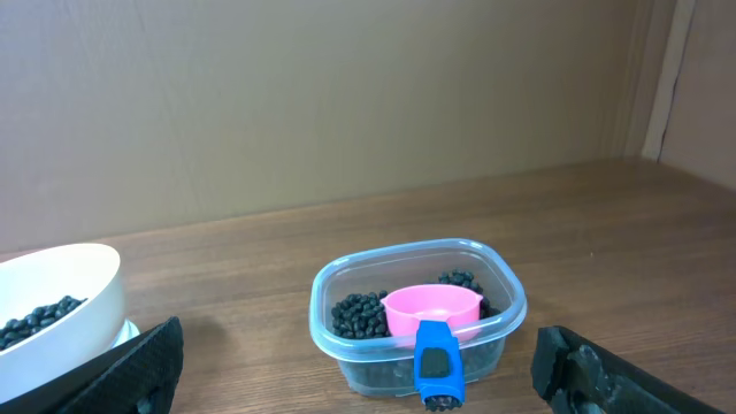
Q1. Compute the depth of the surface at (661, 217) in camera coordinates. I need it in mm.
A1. 465 mm

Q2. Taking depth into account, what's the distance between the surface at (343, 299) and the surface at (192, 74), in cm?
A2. 41.0 cm

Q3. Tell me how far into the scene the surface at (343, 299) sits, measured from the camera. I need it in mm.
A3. 334 mm

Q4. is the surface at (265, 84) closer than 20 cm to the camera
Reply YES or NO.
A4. NO

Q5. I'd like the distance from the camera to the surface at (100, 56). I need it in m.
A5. 0.513 m

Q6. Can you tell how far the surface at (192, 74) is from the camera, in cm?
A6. 53.5 cm

